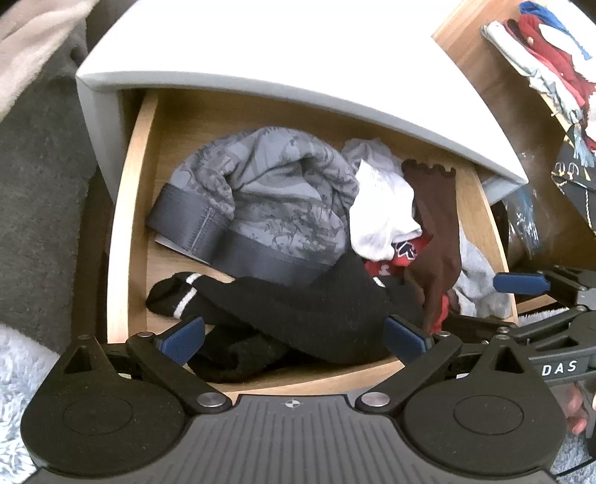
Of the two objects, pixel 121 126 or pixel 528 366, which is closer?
pixel 528 366

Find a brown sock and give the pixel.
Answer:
(436, 231)

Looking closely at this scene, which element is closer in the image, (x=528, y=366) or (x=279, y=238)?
(x=528, y=366)

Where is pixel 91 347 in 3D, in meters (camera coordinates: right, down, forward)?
(-0.070, 0.029, 0.078)

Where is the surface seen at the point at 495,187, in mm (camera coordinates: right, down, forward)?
(262, -98, 302)

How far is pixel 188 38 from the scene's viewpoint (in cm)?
12.3

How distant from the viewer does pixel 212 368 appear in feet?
0.543

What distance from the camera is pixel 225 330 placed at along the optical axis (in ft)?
0.593

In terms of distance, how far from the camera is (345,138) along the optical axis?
308mm

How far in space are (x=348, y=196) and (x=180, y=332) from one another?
13.9 cm

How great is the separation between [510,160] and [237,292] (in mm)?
331

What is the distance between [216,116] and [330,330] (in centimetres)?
22.5

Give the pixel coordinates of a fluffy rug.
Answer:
(15, 372)

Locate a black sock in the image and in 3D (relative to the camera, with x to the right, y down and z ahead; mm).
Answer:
(298, 305), at (2, 27, 183)

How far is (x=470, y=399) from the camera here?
5.7cm

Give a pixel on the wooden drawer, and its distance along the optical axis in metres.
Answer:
[127, 223], 0.139 metres

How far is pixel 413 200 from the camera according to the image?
0.246 m

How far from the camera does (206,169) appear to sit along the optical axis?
18.0cm

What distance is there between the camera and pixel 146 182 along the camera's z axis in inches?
6.96

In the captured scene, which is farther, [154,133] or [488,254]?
[488,254]

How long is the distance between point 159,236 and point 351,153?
20.1 centimetres

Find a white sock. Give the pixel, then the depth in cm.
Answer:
(380, 216), 20.8 cm
